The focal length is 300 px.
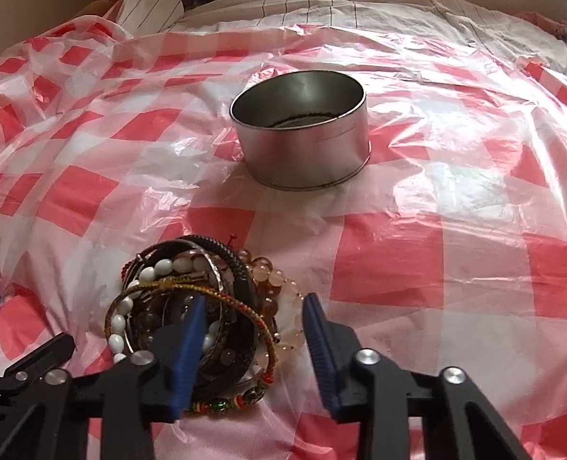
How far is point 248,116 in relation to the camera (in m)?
0.217

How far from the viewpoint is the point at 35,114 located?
33.2cm

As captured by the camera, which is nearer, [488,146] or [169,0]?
[488,146]

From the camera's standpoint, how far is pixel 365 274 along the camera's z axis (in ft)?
0.461

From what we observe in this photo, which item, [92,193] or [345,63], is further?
[345,63]

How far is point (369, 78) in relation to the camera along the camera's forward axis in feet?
0.945

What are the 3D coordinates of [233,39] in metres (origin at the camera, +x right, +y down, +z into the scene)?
(-0.072, -0.305, 0.394)

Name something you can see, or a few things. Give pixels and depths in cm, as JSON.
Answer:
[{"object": "round open metal tin", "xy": [301, 138], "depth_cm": 16.6}]

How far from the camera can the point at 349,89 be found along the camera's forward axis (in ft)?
0.661

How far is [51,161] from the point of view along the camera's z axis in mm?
220

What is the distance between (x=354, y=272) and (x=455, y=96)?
245 mm

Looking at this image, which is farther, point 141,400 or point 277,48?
point 277,48

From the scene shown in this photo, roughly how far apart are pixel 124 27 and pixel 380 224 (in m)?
0.670

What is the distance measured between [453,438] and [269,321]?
0.317ft

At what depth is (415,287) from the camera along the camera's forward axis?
131 mm

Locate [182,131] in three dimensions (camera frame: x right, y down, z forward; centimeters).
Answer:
(-9.1, -9.0, 24.8)

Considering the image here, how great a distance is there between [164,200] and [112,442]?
17.2cm

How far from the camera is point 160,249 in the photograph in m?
0.141
